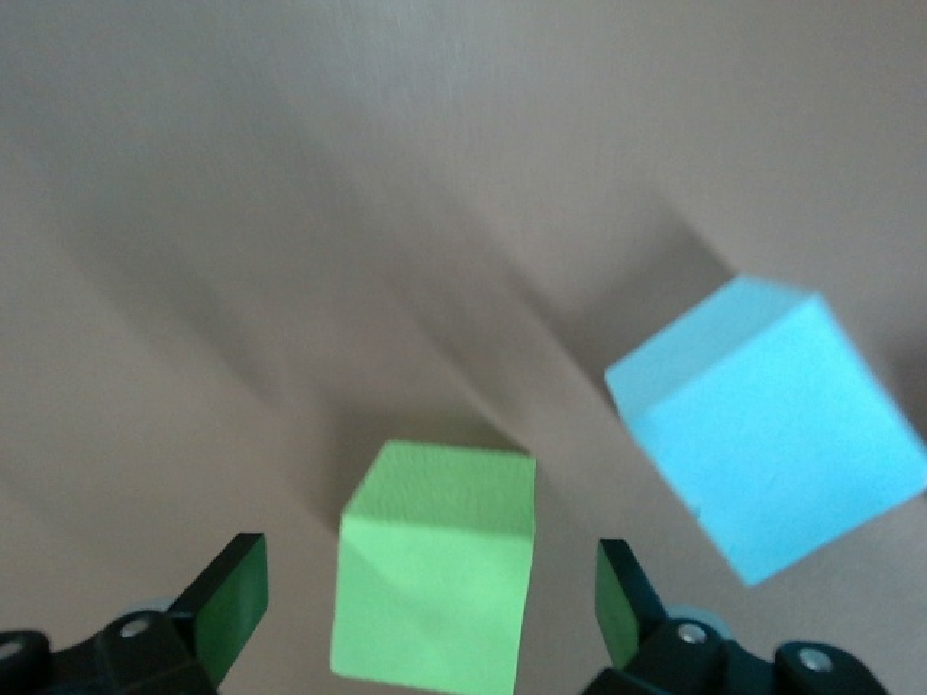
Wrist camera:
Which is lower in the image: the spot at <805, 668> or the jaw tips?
the spot at <805, 668>

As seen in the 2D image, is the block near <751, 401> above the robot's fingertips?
yes

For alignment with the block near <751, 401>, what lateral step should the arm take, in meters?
right by 0.086 m

